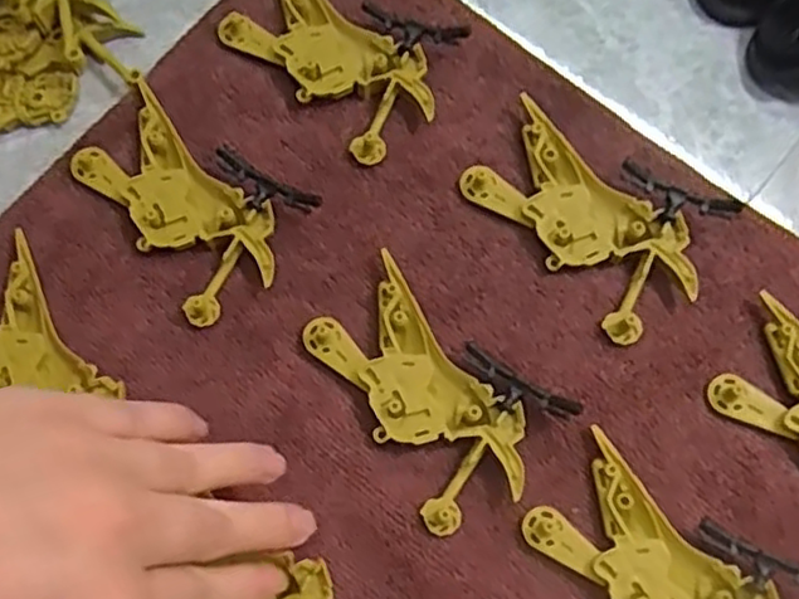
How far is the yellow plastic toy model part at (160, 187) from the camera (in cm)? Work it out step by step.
Endpoints: (135, 82), (274, 260)
Actual size ≈ 9.4 cm
Size in pixels = √((274 - 135)² + (260 - 82)²) = 226 px
Focal length ≈ 800 px
Distance from the camera = focal length × actual size / size in pixels = 800 × 9.4 / 226 = 33.3 cm
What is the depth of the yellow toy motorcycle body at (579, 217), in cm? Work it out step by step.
Endpoints: (520, 130), (695, 300)
Actual size ≈ 10.0 cm
Size in pixels = √((695 - 520)² + (300 - 130)²) = 244 px
Distance from the camera = focal length × actual size / size in pixels = 800 × 10.0 / 244 = 32.8 cm
